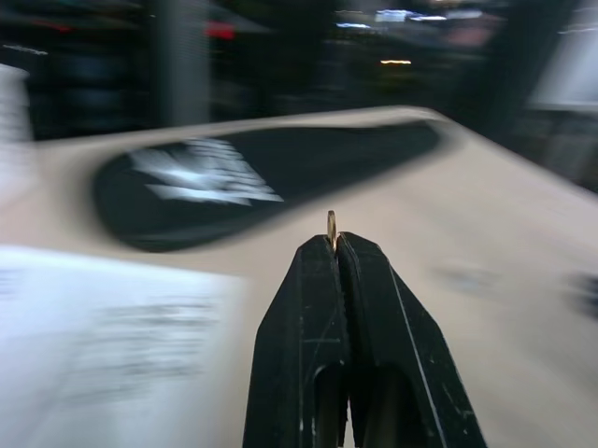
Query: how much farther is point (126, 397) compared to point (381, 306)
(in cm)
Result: 6.4 cm.
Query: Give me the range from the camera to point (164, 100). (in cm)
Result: 89.9 cm.
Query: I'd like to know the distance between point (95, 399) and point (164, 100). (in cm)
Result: 89.4 cm.
